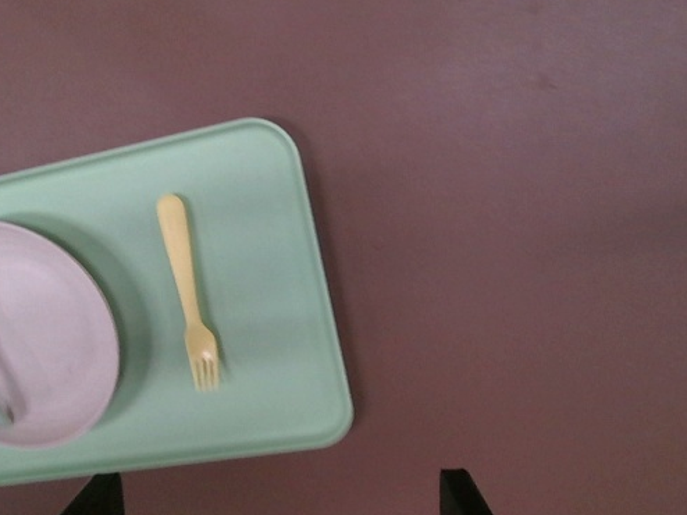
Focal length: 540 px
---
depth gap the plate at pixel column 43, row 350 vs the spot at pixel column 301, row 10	6.6cm
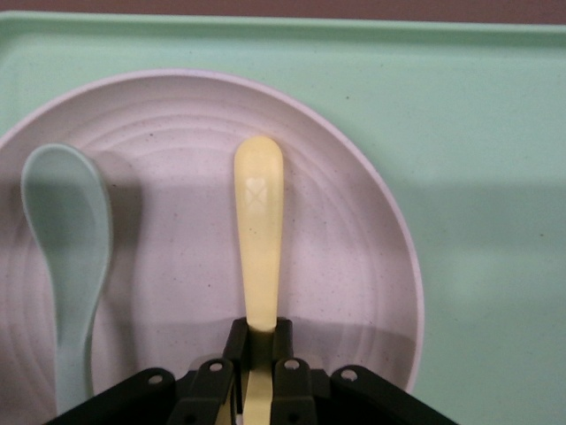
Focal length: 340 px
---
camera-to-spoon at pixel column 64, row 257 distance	14.8cm
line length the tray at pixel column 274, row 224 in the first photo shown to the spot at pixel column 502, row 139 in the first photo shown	17.4cm
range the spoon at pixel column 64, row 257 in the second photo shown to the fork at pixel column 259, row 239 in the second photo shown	8.8cm
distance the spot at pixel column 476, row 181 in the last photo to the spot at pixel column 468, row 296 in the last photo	5.4cm
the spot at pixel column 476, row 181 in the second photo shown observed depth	15.8cm
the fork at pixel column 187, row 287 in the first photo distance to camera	42.1cm
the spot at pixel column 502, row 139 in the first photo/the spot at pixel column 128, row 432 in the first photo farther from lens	The spot at pixel column 128, row 432 in the first photo
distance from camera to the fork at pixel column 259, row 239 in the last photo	13.7cm
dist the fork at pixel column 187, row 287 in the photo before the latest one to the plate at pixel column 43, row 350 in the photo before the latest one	14.3cm
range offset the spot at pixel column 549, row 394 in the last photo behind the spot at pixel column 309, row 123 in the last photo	2.9cm
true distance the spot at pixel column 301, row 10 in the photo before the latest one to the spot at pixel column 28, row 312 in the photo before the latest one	32.3cm
